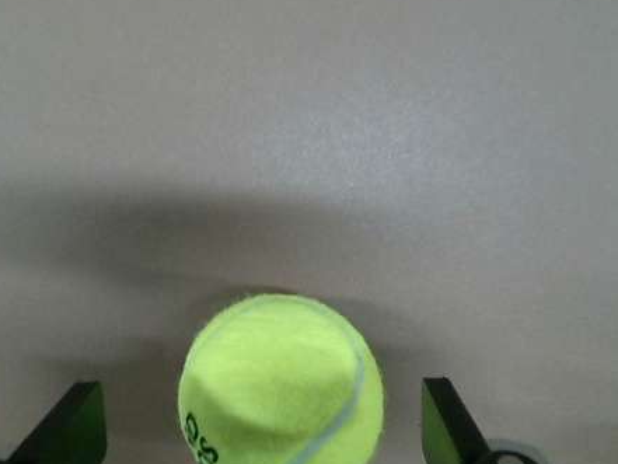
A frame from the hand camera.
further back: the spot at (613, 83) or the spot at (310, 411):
the spot at (613, 83)
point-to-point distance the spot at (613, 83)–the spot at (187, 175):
17.0 centimeters
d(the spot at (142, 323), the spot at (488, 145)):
15.0 centimeters
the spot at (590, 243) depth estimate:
21.4 centimeters
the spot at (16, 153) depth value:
20.2 centimeters
